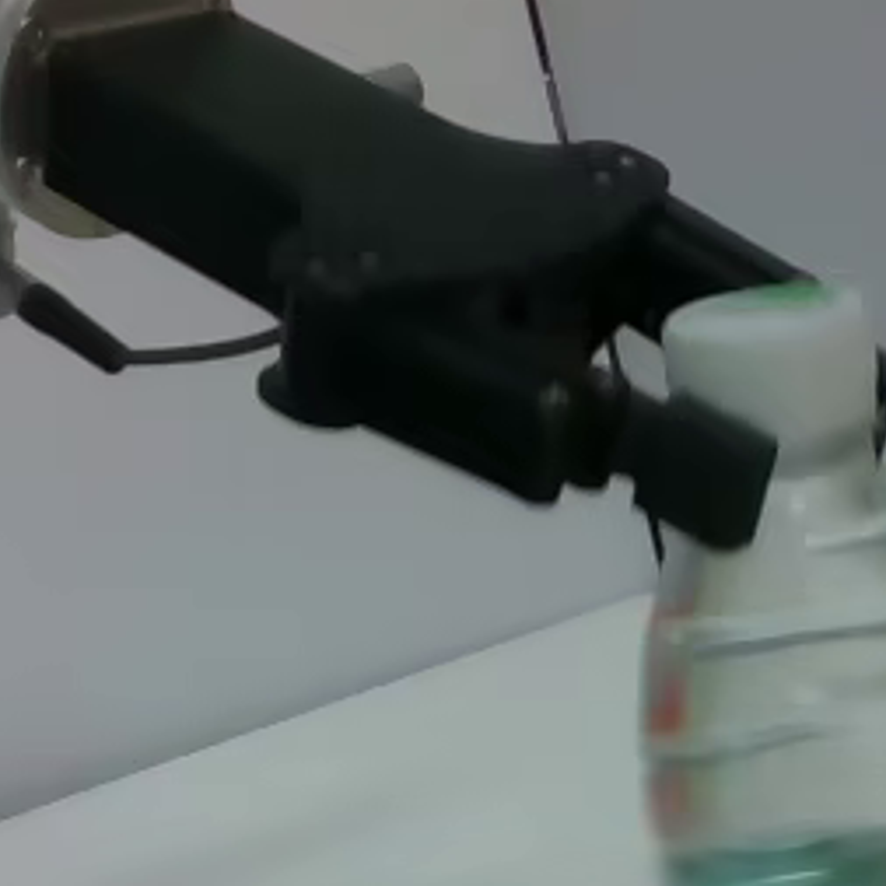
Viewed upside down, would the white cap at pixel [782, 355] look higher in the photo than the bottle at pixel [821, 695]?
no
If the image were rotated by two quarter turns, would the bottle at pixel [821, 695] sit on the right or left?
left
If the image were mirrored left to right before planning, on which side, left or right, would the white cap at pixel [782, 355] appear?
left
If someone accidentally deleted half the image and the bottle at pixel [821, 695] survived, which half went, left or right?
left
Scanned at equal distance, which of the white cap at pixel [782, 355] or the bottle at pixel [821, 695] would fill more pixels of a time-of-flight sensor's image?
the bottle
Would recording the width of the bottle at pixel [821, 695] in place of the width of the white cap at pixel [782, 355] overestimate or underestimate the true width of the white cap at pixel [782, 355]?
overestimate
